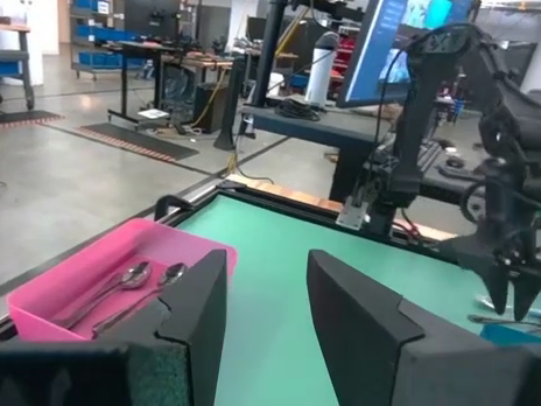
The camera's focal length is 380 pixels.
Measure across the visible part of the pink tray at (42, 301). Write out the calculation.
Physical size: about 27.6 cm
Edges: (14, 324), (203, 238)
Size in the image = sqrt((203 - 14)^2 + (324 - 238)^2) = 208 px
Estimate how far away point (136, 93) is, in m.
5.67
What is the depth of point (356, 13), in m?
1.26
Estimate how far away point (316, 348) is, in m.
0.50
